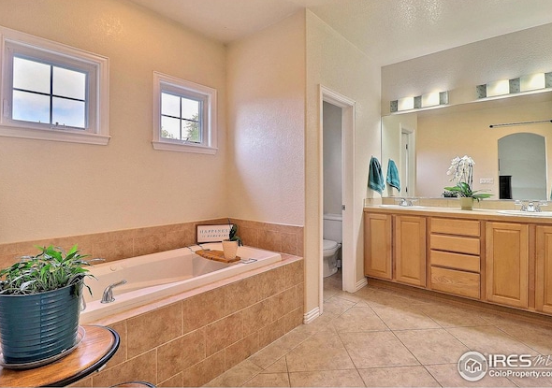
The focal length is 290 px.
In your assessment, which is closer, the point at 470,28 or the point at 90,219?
the point at 90,219

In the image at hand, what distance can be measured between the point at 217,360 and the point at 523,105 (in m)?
3.48

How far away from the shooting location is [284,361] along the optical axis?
74.6 inches

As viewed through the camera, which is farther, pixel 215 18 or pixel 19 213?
pixel 215 18

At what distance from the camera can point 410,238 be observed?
2.98 metres

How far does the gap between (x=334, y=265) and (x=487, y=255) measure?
1770mm

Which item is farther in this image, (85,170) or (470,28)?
(470,28)

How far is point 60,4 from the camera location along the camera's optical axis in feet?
6.57

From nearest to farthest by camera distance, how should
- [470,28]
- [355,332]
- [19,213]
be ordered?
[19,213] < [355,332] < [470,28]

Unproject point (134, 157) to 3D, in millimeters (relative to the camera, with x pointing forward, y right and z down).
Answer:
(2377, -1184, -303)

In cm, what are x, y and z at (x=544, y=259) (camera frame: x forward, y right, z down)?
(230, 215, 53)

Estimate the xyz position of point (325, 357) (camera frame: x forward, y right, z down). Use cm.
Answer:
(193, 34, 112)

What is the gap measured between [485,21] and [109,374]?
3.78m

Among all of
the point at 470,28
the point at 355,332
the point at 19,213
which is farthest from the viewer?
the point at 470,28

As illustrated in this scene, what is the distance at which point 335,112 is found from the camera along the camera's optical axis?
4267 mm

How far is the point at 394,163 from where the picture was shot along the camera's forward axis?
356 centimetres

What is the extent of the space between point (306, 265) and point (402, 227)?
1250 mm

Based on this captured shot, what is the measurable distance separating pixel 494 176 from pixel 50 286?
142 inches

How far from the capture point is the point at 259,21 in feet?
8.69

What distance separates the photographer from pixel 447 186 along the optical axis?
319cm

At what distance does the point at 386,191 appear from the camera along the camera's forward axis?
3550 millimetres

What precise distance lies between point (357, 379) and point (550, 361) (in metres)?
1.33

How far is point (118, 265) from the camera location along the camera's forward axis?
2.12m
